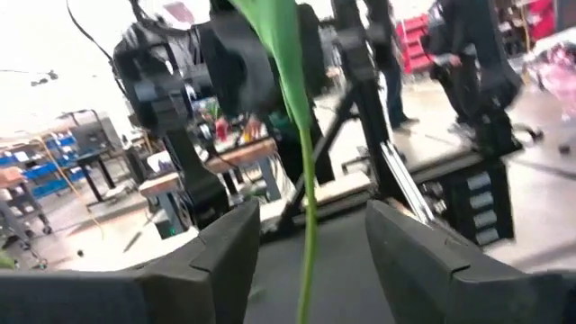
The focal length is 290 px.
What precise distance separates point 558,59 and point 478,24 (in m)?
2.885

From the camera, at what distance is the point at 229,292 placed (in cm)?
6.7

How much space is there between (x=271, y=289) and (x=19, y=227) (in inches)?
207.52

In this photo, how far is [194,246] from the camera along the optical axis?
0.225 feet

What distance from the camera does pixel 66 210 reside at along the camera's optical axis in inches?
199.14

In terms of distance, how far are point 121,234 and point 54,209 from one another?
2542 mm

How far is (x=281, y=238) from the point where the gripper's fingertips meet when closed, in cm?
45.8

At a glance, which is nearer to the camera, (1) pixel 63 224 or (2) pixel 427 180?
(2) pixel 427 180

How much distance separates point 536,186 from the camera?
6.799 ft

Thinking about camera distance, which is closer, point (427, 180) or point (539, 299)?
point (539, 299)

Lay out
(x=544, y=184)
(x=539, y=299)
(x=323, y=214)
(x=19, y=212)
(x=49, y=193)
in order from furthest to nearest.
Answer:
1. (x=49, y=193)
2. (x=19, y=212)
3. (x=544, y=184)
4. (x=323, y=214)
5. (x=539, y=299)

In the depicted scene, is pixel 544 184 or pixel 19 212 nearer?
pixel 544 184

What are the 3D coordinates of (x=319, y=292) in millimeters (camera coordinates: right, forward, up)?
(40, 390, -172)

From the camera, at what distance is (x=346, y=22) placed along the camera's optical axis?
0.494m

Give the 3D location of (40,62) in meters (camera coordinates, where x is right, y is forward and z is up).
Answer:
(-3.439, 3.974, 1.406)

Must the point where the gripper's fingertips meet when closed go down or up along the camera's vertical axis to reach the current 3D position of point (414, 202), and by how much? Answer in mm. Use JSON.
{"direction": "down", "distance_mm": 44}

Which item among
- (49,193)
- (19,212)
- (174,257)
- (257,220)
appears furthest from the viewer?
(49,193)

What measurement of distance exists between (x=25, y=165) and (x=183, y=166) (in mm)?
5729

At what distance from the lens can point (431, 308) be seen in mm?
67

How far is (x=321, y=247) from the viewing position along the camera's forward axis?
0.485 meters

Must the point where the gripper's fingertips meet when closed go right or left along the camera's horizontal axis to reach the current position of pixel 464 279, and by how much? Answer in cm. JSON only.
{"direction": "right", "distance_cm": 2.4}

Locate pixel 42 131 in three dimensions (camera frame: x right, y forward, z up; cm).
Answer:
(-390.6, 456.0, 51.9)

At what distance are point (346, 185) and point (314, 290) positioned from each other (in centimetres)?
29.2

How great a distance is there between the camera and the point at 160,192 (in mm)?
1561

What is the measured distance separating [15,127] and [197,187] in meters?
5.609

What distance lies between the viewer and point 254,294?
427 mm

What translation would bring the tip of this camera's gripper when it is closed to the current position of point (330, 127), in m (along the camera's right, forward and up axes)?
(0.068, 0.447, 0.090)
